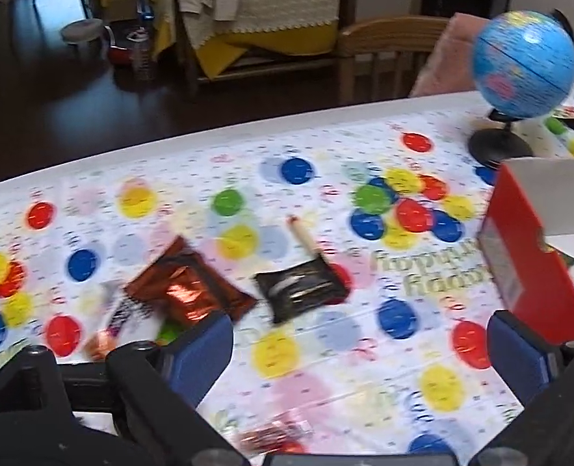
Q1. Pixel (513, 188): less than 26in from camera? Answer yes or no.
A1. Yes.

Q2. The small wrapper at (272, 435): less than 20in from camera? Answer yes or no.
A2. Yes.

Q3. The blue globe at (525, 72): less than 12in from camera? Answer yes or no.
A3. No.

Q4. The small stick at (303, 234): less than 30in from camera? Answer yes or no.
A4. Yes.

Q5. The brown-orange packet at (187, 292): less than 40in from camera? Answer yes or no.
A5. Yes.

